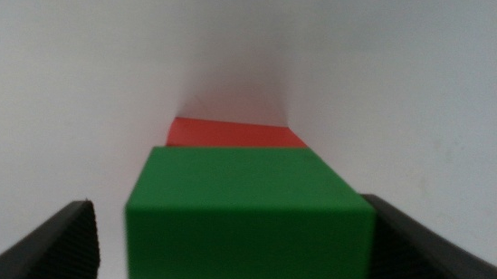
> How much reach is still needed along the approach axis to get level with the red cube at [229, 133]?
Roughly 5 cm.
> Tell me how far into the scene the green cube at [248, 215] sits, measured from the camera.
Roughly 9 cm.
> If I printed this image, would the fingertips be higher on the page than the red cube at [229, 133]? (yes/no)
No.
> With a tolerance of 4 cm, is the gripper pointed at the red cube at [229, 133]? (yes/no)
Yes.
